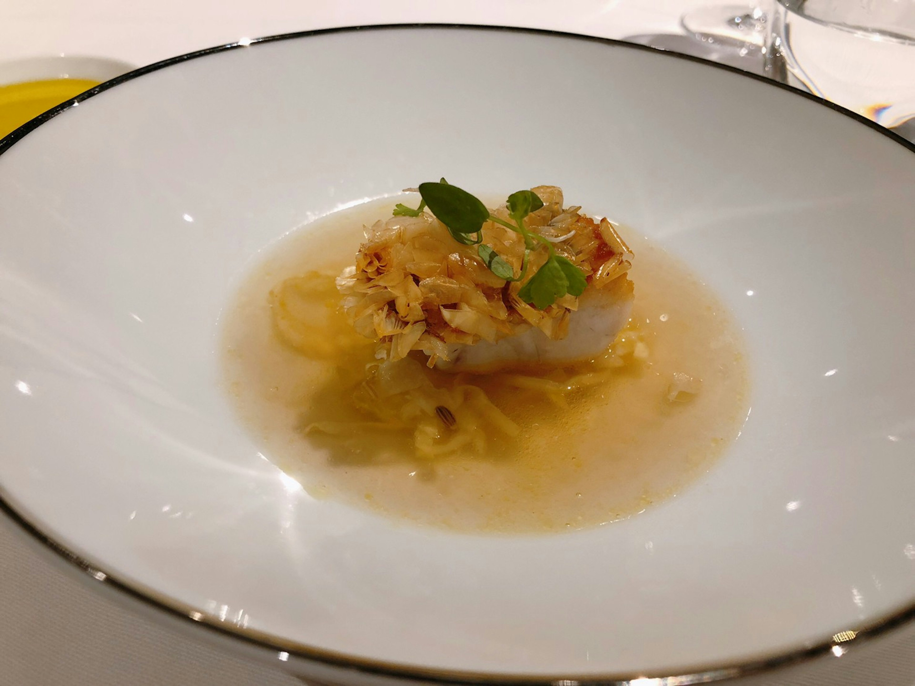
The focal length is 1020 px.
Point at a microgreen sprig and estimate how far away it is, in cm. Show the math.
Location: (470, 232)
Edges: (419, 185), (580, 293)
Size in the image = √((580 − 419)² + (293 − 185)²) = 194 px
True size ≈ 4.5 cm
Distance from the camera = focal length × true size / size in the image = 1020 × 4.5 / 194 = 23.7 cm
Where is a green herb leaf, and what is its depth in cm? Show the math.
Location: (455, 208)
Edges: (419, 185), (482, 226)
Size in the image = √((482 − 419)² + (226 − 185)²) = 75 px
True size ≈ 1.7 cm
Distance from the camera = focal length × true size / size in the image = 1020 × 1.7 / 75 = 23.1 cm
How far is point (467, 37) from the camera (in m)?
0.30
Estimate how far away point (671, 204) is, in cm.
29.8
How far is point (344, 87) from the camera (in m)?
0.30
